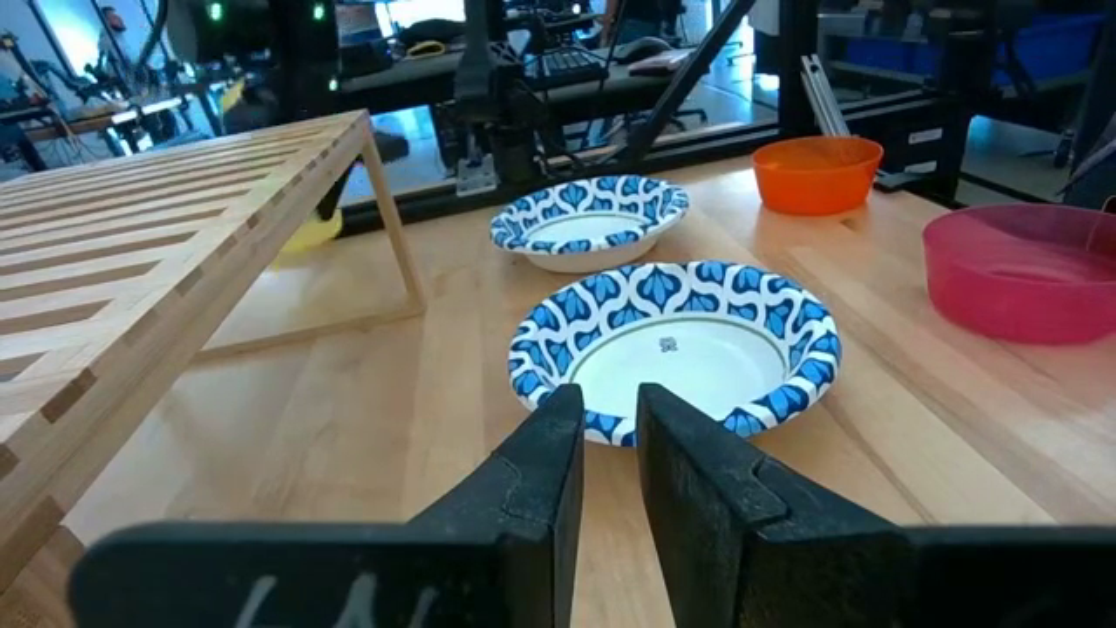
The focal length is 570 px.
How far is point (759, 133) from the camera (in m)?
0.709
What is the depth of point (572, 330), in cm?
36.5
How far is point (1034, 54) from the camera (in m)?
2.649
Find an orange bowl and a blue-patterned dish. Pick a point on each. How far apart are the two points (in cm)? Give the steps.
Orange bowl: at (804, 175), depth ≈ 50.9 cm
Blue-patterned dish: at (707, 328), depth ≈ 37.8 cm
Difference across the image ≈ 18.4 cm
Depth difference = 50.9 − 37.8 = 13.1 cm
Distance = √(difference across the image² + depth difference²) = √(18.4² + 13.1²) = 22.6 cm
